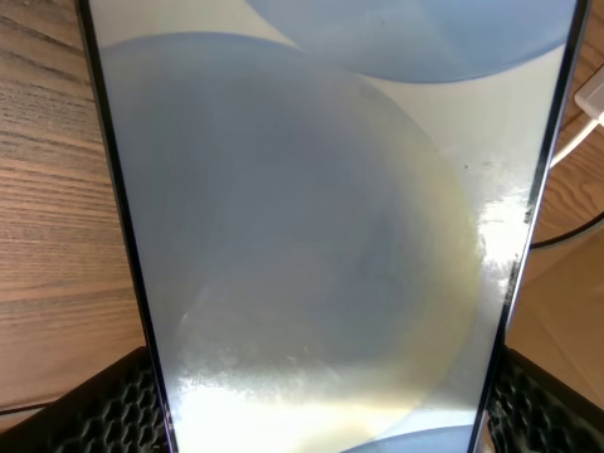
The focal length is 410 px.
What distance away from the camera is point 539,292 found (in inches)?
26.56

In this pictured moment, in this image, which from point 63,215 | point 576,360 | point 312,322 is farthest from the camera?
point 576,360

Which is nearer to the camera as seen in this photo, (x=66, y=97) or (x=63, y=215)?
(x=66, y=97)

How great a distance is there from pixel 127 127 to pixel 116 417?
0.053m

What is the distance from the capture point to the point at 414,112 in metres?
0.067

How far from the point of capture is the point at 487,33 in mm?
62

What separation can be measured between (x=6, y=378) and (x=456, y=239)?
0.986ft

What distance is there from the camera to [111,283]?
231 millimetres

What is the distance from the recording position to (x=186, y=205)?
7.3cm

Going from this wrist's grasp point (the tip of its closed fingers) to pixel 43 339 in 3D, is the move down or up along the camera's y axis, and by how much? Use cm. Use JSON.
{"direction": "down", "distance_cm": 3.3}

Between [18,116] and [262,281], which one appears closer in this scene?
[262,281]

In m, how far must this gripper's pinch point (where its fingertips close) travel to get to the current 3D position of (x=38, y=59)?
0.125

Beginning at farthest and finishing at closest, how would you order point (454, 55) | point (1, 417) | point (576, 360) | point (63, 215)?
point (576, 360)
point (1, 417)
point (63, 215)
point (454, 55)

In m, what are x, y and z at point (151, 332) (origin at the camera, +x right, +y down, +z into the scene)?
(-0.030, 0.022, 0.084)

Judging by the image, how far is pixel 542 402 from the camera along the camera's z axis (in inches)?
2.69

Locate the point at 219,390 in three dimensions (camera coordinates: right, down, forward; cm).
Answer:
(-1.8, 3.6, 9.0)

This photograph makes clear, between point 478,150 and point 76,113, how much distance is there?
0.138 meters

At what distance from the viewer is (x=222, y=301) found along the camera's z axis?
0.081 m

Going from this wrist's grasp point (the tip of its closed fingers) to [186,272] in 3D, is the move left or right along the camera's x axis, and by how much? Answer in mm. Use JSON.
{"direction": "left", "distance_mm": 24}

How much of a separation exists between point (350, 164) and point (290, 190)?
0.038 feet

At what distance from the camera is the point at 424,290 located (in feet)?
0.267

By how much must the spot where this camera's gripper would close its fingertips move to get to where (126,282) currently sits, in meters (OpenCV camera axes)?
(-0.102, -0.002, 0.140)

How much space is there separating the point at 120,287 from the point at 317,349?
0.185 meters

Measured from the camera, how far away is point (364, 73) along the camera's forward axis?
2.54 inches

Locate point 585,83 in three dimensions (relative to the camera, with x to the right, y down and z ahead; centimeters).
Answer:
(19.1, -9.6, 26.6)

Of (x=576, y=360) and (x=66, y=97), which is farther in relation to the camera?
(x=576, y=360)

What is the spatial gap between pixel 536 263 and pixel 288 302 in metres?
0.645
